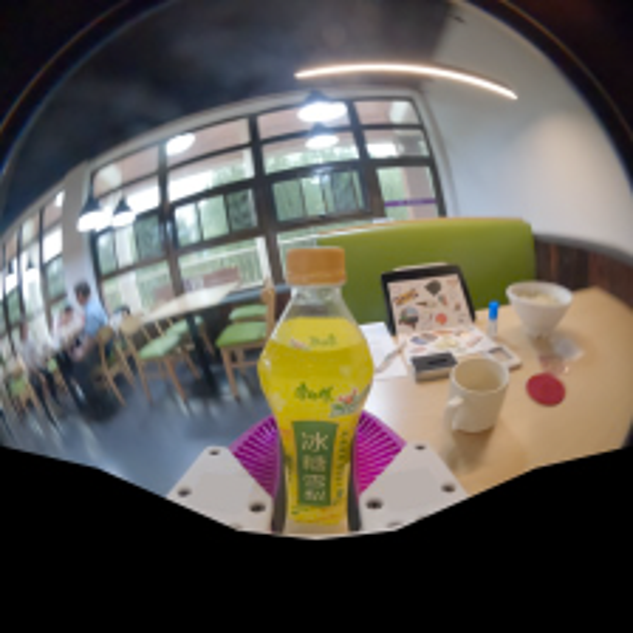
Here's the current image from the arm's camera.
Of pixel (348, 250) and the framed sign seen at (430, 298), the one nearer the lens is the framed sign seen at (430, 298).
The z-distance from the camera to the green sofa seen at (481, 255) is 1.088 metres.
From the green sofa seen at (481, 255) to pixel (348, 250) it is 0.737 metres.
Taking depth into account, pixel (430, 213) and the white cup seen at (478, 394) are 3.307 metres apart.
